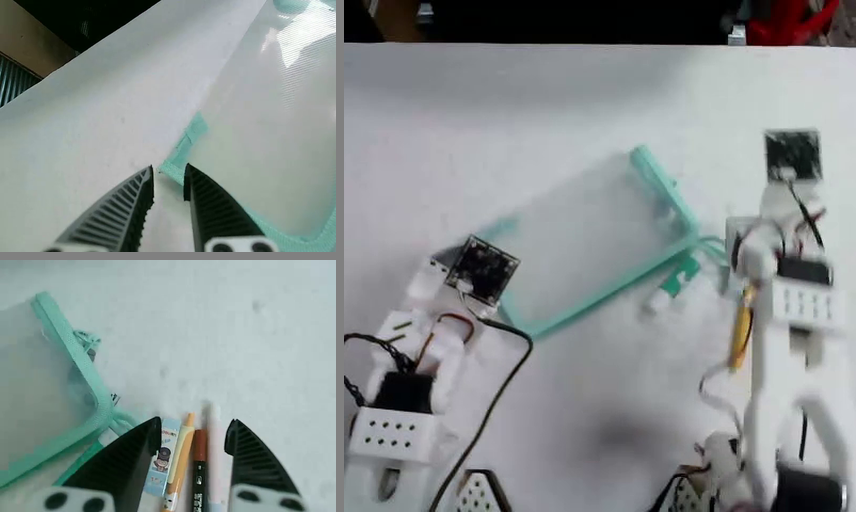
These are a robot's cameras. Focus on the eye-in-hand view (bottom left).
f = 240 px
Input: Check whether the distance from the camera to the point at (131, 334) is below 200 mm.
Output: no
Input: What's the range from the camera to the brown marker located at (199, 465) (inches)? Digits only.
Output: 7.8
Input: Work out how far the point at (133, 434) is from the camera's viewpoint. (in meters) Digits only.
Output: 0.118
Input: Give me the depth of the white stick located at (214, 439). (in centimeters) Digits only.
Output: 21.2
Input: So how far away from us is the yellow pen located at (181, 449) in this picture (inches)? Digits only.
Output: 7.8
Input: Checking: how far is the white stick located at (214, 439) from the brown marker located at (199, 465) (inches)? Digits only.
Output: 1.1
